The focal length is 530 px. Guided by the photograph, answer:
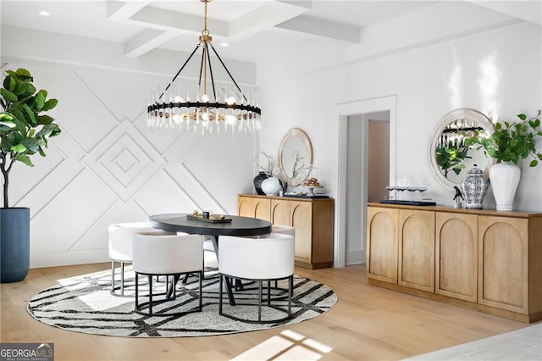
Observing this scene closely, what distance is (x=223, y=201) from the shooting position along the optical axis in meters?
7.86

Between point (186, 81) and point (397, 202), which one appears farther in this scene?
point (186, 81)

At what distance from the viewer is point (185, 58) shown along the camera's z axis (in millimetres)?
7410

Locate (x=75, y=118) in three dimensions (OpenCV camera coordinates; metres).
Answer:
(-2.44, -0.78, 6.62)

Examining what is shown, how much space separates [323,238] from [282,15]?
9.26 feet

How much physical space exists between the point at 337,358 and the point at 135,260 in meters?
1.93

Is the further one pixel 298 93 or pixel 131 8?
pixel 298 93

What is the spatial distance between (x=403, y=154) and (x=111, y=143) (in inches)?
146

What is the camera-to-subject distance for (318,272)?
6.34 m

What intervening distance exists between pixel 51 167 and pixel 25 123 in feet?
3.45

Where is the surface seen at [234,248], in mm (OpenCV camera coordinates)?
(-296, 547, 4258)

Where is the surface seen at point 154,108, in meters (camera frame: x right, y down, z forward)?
(-1.08, -0.67, 4.94)

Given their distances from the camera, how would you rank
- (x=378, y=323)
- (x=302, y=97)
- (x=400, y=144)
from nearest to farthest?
(x=378, y=323), (x=400, y=144), (x=302, y=97)

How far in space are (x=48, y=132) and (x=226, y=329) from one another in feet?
10.2

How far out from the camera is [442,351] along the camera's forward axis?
139 inches

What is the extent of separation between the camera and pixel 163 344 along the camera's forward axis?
11.7 feet

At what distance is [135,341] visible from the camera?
11.9ft

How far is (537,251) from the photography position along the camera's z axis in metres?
4.26

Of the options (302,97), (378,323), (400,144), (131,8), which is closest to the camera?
(378,323)

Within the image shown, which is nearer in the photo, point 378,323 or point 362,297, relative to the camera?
point 378,323

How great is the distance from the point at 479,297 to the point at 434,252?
0.58 metres

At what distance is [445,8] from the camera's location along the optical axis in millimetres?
5168

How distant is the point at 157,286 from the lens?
17.6ft
